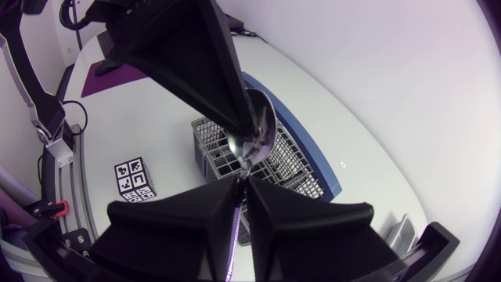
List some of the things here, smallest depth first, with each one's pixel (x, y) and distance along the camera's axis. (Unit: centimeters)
- black and white marker cube: [135, 184], 25.3 cm
- black computer mouse: [106, 66], 48.6 cm
- purple mouse pad: [125, 74], 51.5 cm
- black keyboard: [106, 42], 63.5 cm

